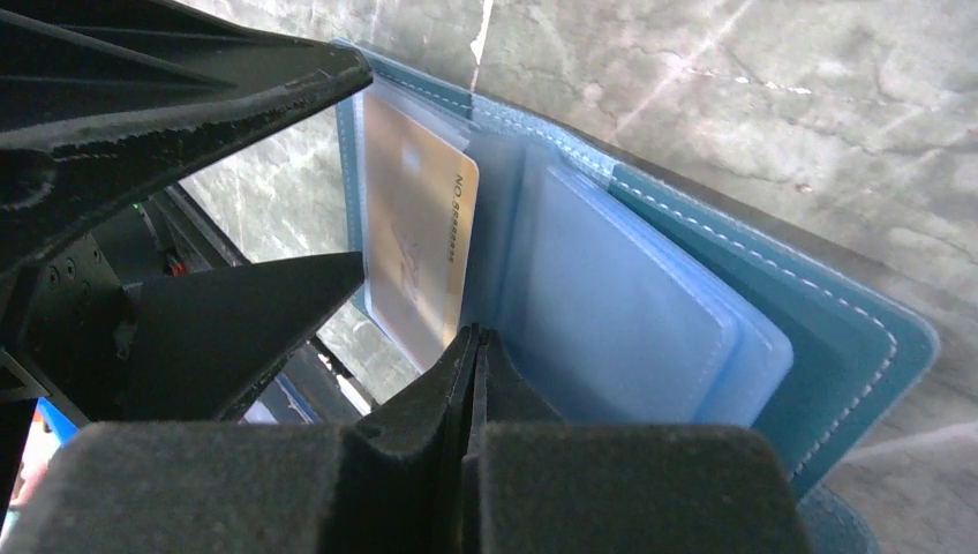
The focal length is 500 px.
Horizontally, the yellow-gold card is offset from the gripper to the left.
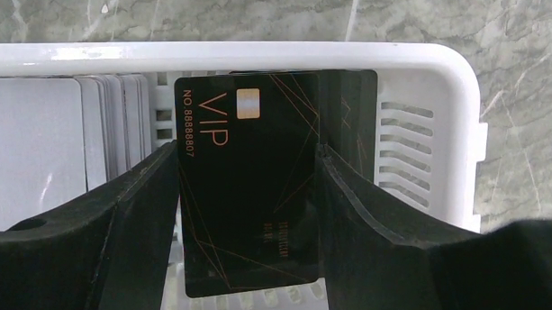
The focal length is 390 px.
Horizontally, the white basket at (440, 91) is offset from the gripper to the right.
